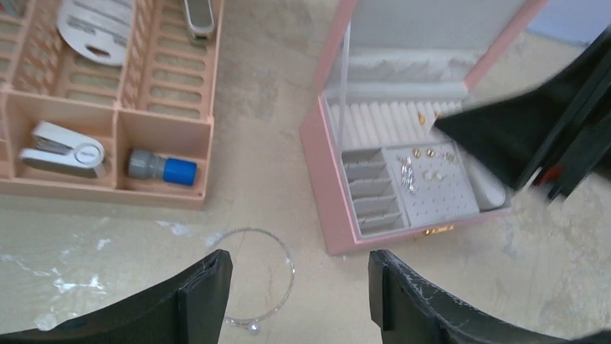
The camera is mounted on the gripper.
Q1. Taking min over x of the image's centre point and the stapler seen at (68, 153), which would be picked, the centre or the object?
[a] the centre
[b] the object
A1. [b] the object

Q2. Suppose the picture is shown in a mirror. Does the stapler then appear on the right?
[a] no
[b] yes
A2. [b] yes

